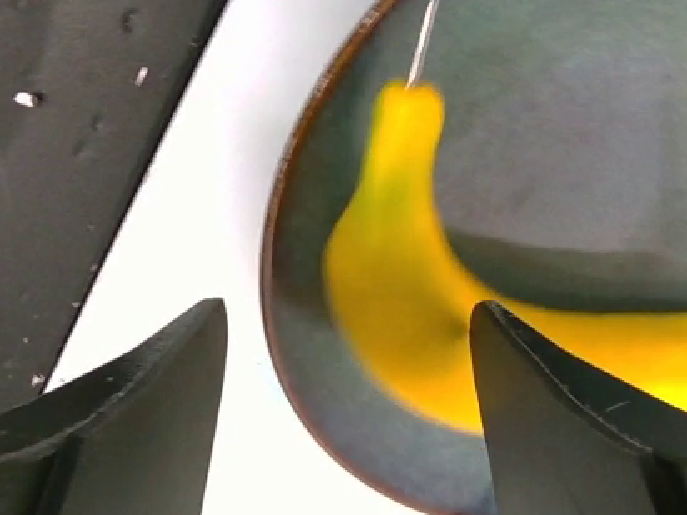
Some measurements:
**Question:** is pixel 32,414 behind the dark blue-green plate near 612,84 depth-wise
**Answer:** no

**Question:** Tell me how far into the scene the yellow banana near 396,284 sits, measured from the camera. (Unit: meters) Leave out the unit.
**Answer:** 0.166

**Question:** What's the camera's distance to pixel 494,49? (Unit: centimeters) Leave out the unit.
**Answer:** 14.6

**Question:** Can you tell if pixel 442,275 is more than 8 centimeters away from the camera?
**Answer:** yes

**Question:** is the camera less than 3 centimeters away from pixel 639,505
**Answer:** no

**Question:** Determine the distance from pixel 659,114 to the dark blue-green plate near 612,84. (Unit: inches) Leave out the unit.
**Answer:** 0.7

